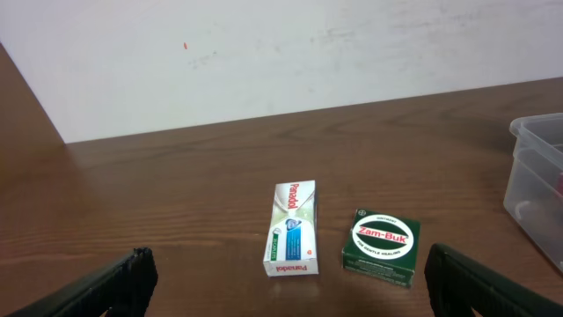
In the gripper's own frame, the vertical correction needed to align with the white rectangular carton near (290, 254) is 5in down.
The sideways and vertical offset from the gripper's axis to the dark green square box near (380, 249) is 4in to the right and 5in down.
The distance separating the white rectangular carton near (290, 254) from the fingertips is 7in.
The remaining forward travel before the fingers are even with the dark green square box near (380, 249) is 5in.
